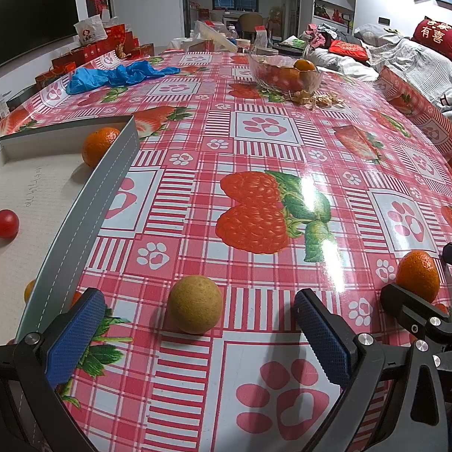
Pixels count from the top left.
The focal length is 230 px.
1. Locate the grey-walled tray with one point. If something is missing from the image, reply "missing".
(x=92, y=212)
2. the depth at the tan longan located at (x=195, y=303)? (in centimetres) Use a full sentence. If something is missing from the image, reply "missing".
The depth of the tan longan located at (x=195, y=303) is 9.3cm.
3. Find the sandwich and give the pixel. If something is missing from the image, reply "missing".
missing
